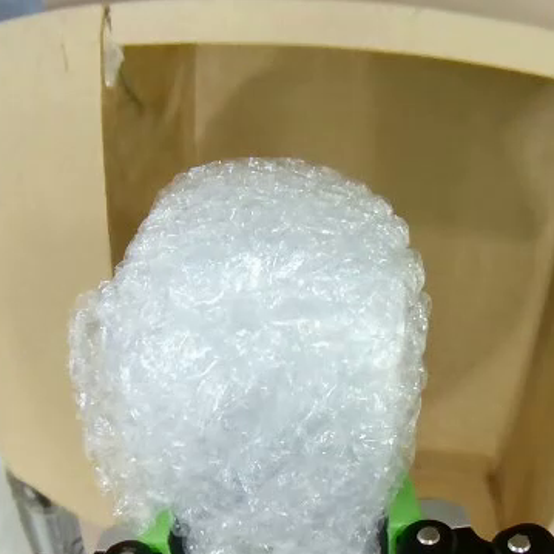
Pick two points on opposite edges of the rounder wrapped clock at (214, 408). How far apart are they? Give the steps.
Actual size ≈ 8.0 cm
Endpoints: (76, 399), (416, 422)
Size in pixels = √((416 - 76)² + (422 - 399)²) = 341 px
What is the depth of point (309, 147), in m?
0.245
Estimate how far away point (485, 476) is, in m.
0.309
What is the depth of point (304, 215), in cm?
12.9
